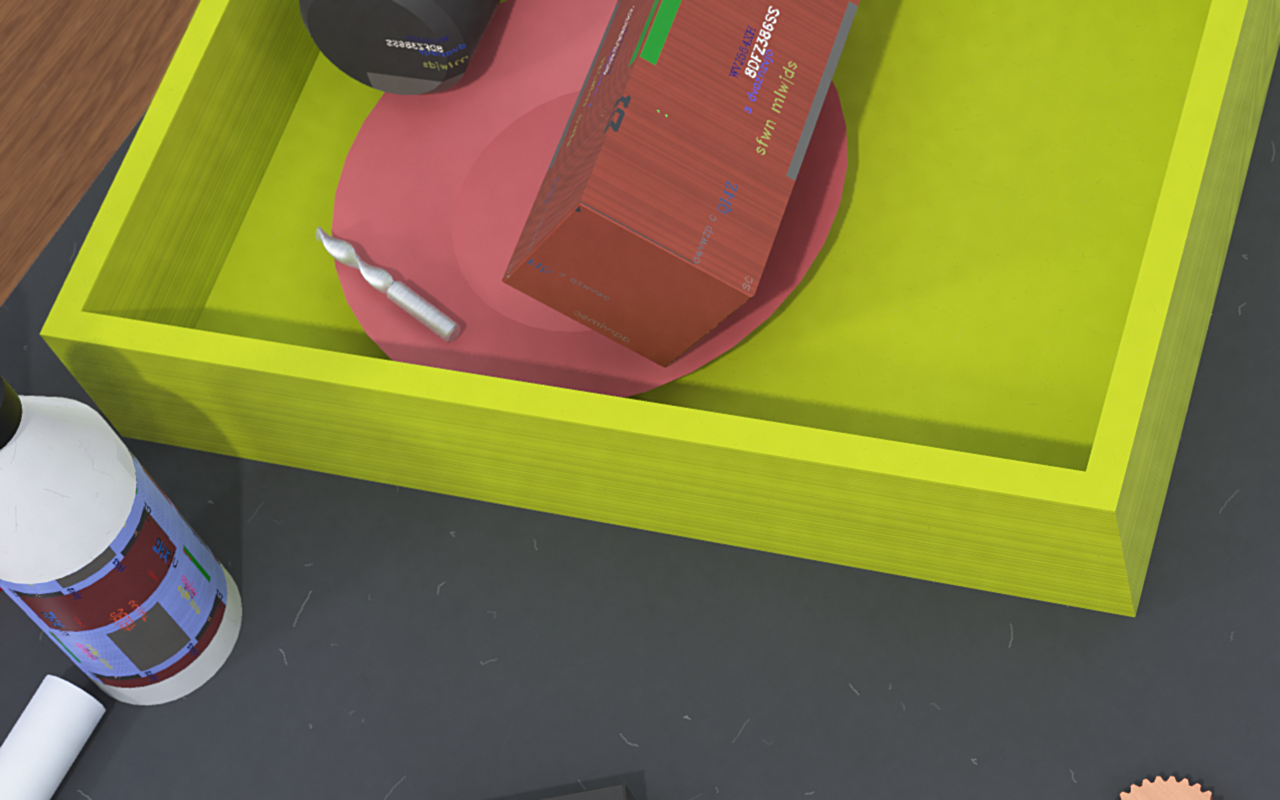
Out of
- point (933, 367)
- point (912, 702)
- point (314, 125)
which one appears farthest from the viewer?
point (314, 125)

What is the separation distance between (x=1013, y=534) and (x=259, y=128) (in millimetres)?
378

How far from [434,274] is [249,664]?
168mm

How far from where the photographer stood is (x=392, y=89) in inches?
40.65

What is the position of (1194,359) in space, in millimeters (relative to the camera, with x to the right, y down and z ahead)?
(194, -14, 913)

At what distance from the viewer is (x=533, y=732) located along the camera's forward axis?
91.1 cm

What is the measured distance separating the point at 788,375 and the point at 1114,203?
0.446 feet

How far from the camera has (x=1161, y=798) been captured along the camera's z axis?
0.83m

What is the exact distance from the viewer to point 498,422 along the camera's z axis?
2.960ft

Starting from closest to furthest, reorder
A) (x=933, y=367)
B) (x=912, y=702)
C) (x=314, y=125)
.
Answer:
(x=912, y=702) < (x=933, y=367) < (x=314, y=125)

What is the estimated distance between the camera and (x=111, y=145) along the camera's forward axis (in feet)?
6.71

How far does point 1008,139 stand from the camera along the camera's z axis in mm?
989

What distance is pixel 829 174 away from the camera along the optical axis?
977 mm

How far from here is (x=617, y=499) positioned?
3.042ft

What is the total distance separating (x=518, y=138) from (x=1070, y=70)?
0.22 metres

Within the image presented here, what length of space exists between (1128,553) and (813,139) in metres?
0.23

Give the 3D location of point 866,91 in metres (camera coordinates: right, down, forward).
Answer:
(0.088, -0.120, 1.017)

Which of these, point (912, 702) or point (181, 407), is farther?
point (181, 407)

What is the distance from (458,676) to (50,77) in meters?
1.29

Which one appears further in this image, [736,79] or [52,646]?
[52,646]

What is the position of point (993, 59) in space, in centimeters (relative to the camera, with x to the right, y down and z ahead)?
(13.7, -13.2, 101.0)

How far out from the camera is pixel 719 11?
0.92 meters
